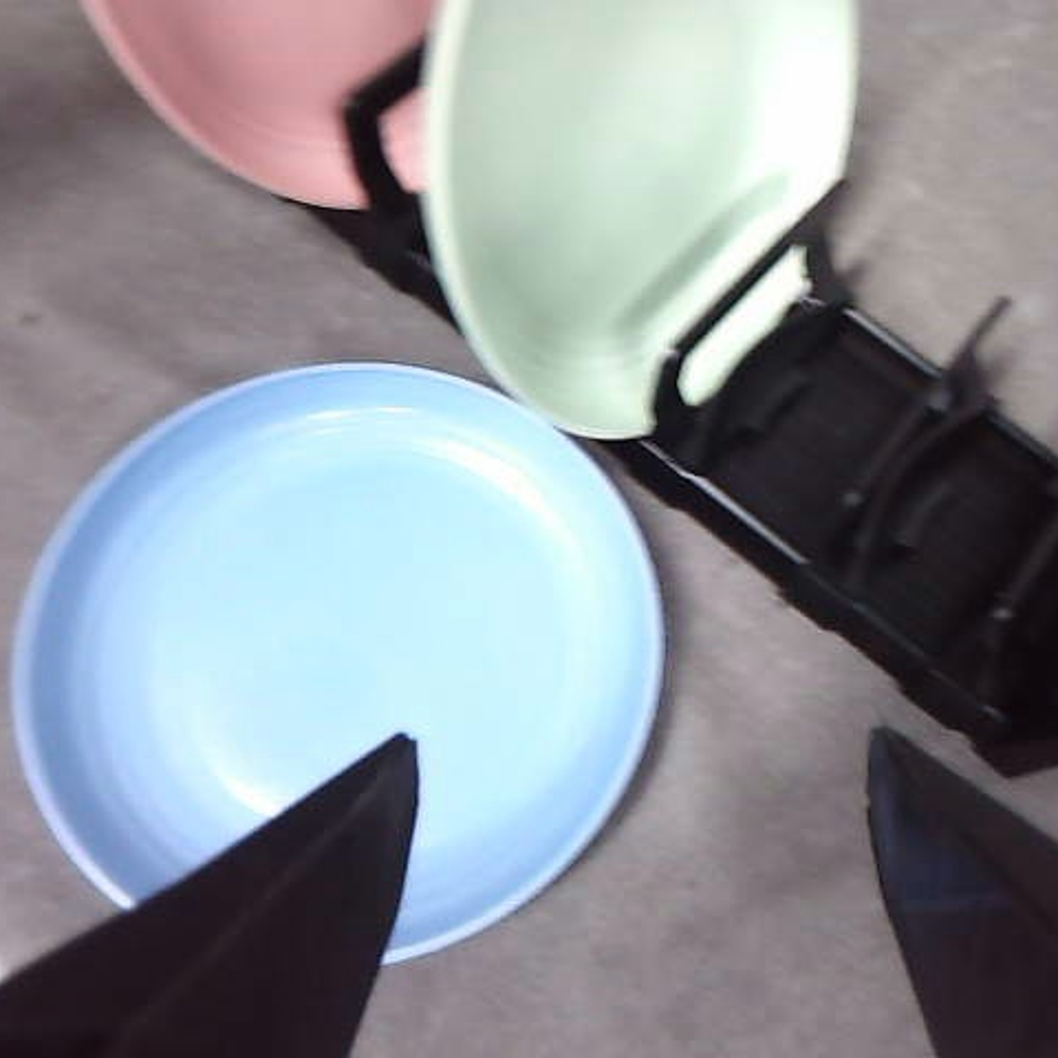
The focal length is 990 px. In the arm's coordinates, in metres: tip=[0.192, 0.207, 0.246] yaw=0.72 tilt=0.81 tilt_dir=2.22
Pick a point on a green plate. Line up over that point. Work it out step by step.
Green plate: at (624, 186)
Where the gripper would land: (586, 905)
Offset right in the picture ≈ 0.003 m
Offset up in the picture ≈ 0.234 m
Picture right, in the arm's axes = (cos(yaw), sin(yaw)) = (cos(0.72), sin(0.72)) = (0.752, 0.659)
Picture up, in the arm's axes = (-sin(yaw), cos(yaw)) = (-0.659, 0.752)
Move = offset right × picture right + offset up × picture up = 0.003 × (0.752, 0.659) + 0.234 × (-0.659, 0.752) = (-0.152, 0.178) m
Goal = tip + move = (0.192, 0.207) + (-0.152, 0.178) = (0.040, 0.385) m
Length of the move = √((-0.152)² + 0.178²) = 0.234 m
Lined up to begin with (within 0.02 m)? 0.234 ≥ 0.02, so no
